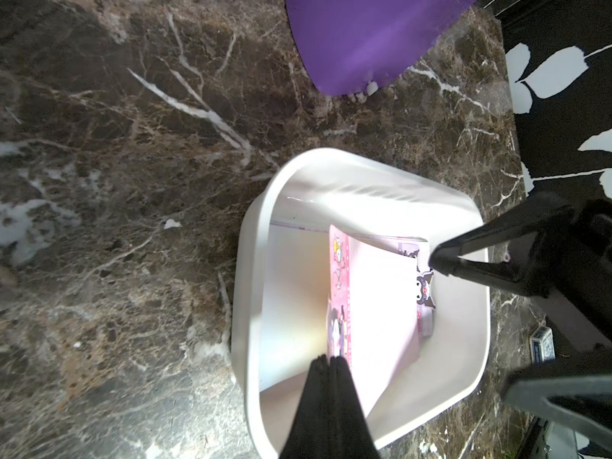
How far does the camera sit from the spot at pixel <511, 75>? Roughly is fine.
544 mm
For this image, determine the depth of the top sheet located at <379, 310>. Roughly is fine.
219 mm
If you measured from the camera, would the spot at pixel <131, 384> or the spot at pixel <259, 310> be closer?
The spot at pixel <259, 310>
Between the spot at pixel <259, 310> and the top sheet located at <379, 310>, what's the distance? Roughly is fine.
134 mm
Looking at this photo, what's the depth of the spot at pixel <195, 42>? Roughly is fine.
175 mm
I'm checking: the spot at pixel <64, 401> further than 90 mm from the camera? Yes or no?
Yes
